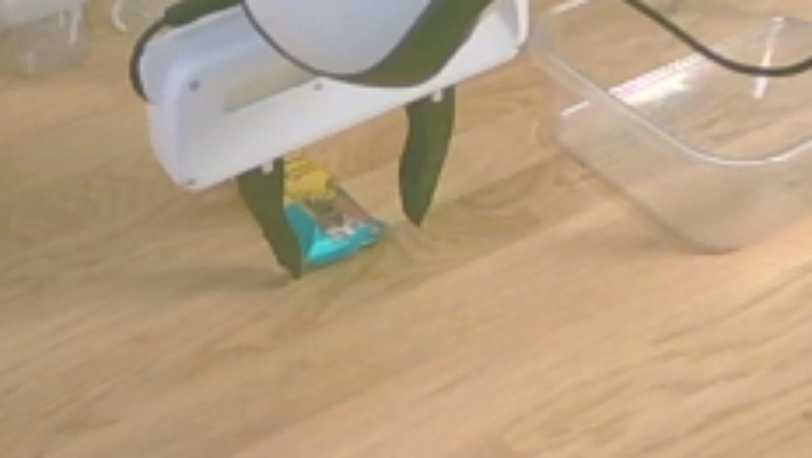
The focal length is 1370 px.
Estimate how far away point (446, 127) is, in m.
0.729
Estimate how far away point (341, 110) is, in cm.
67.6
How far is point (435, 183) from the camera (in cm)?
75.1
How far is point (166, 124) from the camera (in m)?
0.638
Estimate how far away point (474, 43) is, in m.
0.692
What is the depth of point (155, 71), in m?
0.628
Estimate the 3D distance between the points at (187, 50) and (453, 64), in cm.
14.7
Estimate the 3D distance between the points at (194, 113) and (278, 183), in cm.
8.1
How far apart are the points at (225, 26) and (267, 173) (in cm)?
9.1
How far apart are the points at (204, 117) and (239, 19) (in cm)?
4.8
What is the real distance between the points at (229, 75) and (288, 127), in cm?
5.1
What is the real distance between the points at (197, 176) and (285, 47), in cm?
17.9
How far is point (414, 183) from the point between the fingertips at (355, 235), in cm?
4.4
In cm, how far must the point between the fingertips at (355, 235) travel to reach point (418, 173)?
5.1
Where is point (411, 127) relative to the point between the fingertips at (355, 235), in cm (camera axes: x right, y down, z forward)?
2.8, -6.0, -2.9
